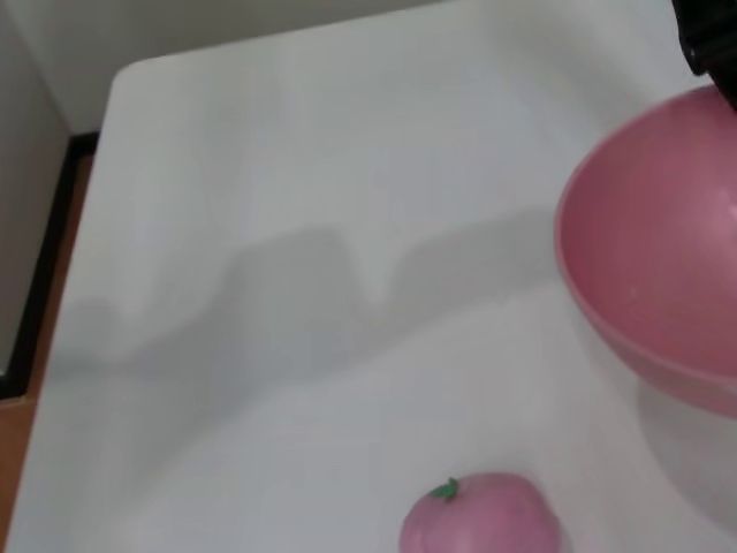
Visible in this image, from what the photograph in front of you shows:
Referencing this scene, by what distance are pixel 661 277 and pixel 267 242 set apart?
0.265 metres

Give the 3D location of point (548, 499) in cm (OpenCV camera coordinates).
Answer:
(8.3, 10.7, 33.9)

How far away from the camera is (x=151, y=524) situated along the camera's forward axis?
0.358m

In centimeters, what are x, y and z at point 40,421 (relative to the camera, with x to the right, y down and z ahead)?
(-19.6, 8.4, 41.2)

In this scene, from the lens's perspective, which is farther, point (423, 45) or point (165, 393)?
point (423, 45)

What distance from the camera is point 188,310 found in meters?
0.456

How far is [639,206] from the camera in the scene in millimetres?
341

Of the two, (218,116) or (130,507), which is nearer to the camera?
(130,507)

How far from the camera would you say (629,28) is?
24.38 inches

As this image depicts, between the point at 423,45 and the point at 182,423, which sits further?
the point at 423,45

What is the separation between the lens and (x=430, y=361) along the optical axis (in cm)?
40.4

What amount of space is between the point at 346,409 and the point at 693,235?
0.200 meters

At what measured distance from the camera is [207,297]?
462mm

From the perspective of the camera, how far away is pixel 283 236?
1.618 feet

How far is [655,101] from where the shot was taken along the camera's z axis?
54.3 centimetres

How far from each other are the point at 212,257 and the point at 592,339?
0.258 metres

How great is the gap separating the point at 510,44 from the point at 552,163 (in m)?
0.171

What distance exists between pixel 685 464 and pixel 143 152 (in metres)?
0.465

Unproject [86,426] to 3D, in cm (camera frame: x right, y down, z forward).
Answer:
(-16.6, 8.6, 40.5)

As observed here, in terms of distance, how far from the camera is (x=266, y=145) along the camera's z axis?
0.570 metres

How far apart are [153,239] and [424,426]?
0.255 metres
